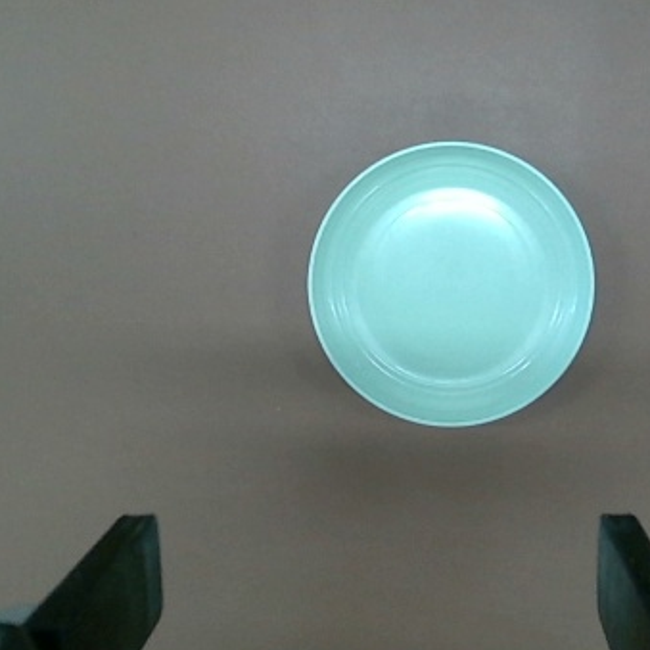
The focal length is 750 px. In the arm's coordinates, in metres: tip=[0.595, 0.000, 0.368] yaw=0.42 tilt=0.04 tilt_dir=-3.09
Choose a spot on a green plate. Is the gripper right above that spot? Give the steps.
Green plate: at (449, 278)
Going straight down, the gripper lands at: (432, 298)
Error right in the picture ≈ 0.012 m
Error up in the picture ≈ 0.013 m
Picture right, in the arm's axes = (cos(yaw), sin(yaw)) = (cos(0.42), sin(0.42)) = (0.913, 0.408)
Picture up, in the arm's axes = (-sin(yaw), cos(yaw)) = (-0.408, 0.913)
Move = error right * picture right + error up * picture up = 0.012 * (0.913, 0.408) + 0.013 * (-0.408, 0.913) = (0.006, 0.017) m
Target = tip + move = (0.595, 0.000) + (0.006, 0.017) = (0.601, 0.017) m
Length of the move = sqrt(0.006^2 + 0.017^2) = 0.018 m
Lined up (within 0.02 m)? 0.018 < 0.02, so yes
